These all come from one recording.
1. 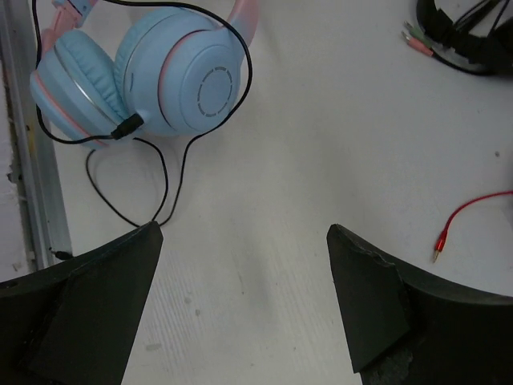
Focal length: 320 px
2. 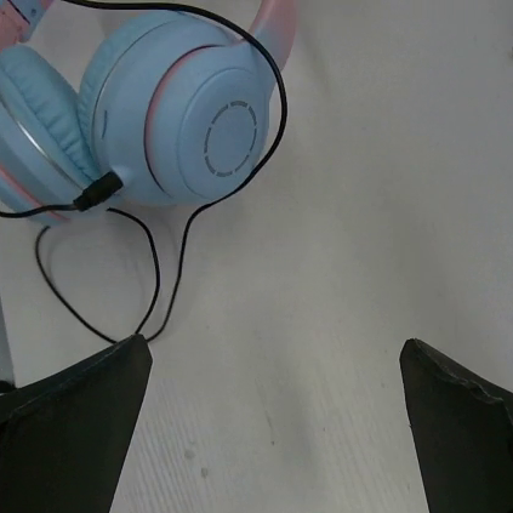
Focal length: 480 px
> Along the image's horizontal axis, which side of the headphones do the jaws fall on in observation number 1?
right
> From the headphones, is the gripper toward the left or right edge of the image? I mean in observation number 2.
right
